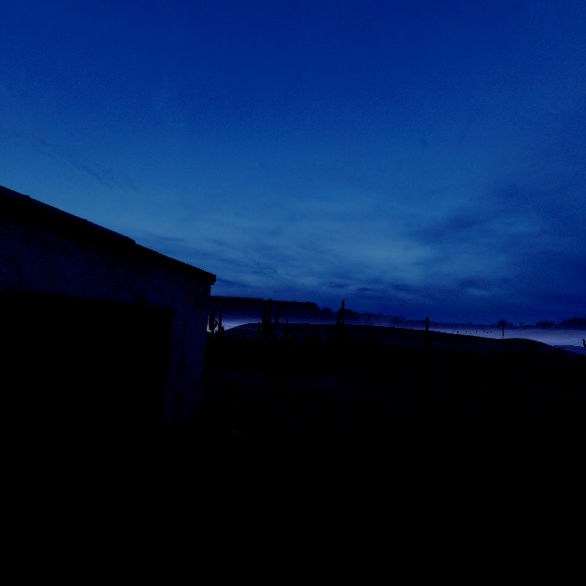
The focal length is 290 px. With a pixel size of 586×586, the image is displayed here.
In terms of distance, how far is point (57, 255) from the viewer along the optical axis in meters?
3.88

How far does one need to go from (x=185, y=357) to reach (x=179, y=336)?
566 millimetres

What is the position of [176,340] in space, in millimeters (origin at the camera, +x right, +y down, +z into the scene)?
(-2517, 1017, 6316)

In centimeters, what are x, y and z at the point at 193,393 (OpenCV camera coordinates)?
(-237, 239, 698)

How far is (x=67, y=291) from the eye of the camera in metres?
4.02

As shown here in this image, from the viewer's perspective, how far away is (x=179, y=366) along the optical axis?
254 inches

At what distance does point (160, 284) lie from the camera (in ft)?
19.1

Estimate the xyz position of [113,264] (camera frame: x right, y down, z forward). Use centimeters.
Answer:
(-291, -47, 473)

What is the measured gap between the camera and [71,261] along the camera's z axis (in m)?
4.08

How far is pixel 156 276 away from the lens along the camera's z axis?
566 centimetres

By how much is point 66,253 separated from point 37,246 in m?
0.37

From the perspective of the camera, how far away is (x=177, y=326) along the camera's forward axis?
20.8 ft

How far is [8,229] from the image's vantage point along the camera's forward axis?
3359 millimetres

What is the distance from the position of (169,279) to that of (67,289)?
6.95 feet

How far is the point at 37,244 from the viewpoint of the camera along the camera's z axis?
12.0ft
